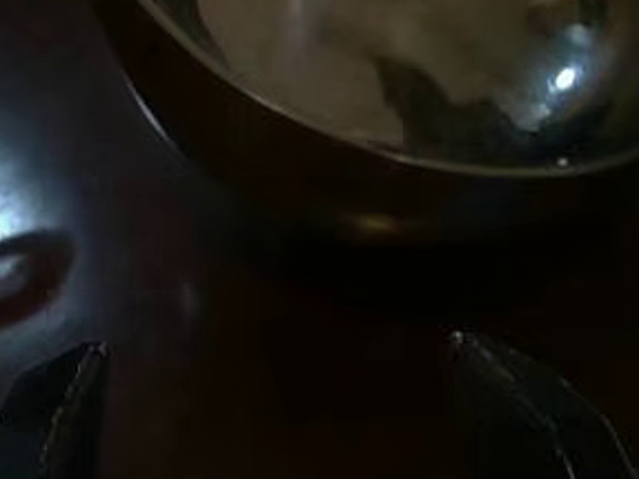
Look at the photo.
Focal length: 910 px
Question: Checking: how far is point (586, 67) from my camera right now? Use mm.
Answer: It's 285 mm away.

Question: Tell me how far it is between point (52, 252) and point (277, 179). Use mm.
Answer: The distance is about 110 mm.

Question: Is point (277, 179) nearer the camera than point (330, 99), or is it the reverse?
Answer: Pretty sure it's point (277, 179).

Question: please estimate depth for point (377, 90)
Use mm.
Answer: Looks like 276 mm.

